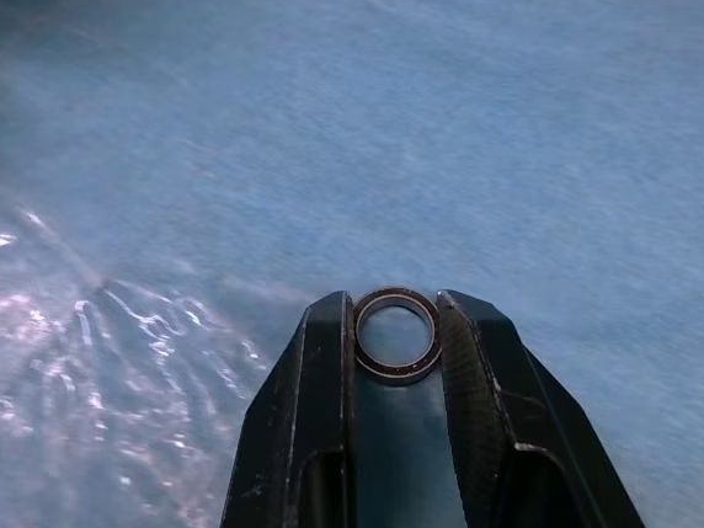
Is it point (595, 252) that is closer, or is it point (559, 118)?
point (595, 252)

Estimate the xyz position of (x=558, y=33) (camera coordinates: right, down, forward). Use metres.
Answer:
(0.067, -0.074, 0.159)

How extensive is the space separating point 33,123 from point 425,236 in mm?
118

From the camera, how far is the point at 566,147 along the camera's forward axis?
0.442 ft

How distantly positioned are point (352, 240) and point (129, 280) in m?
0.053

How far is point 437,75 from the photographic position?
0.149 m

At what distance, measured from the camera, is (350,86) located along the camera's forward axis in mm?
146

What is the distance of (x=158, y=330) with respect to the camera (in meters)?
0.106

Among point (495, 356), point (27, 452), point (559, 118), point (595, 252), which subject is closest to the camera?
point (495, 356)

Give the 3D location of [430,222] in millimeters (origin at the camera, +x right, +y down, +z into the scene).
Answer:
(20, -10, 122)

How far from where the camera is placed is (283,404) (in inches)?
2.74

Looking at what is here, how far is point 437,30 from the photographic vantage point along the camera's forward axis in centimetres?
15.9

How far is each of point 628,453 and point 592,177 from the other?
69mm

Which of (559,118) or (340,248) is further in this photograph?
(559,118)

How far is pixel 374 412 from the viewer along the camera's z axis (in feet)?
0.325

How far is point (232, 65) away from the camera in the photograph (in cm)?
15.1

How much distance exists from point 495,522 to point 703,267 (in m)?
0.085

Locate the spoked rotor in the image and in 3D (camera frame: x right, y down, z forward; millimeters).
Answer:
(396, 378), at (9, 23, 100)
